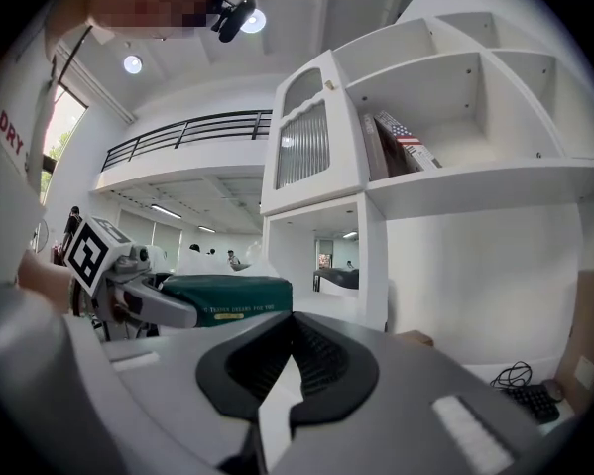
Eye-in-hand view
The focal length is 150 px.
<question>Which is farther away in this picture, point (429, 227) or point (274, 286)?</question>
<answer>Point (429, 227).</answer>
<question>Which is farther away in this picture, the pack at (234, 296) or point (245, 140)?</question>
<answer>Point (245, 140).</answer>
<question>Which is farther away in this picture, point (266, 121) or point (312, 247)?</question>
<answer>Point (266, 121).</answer>
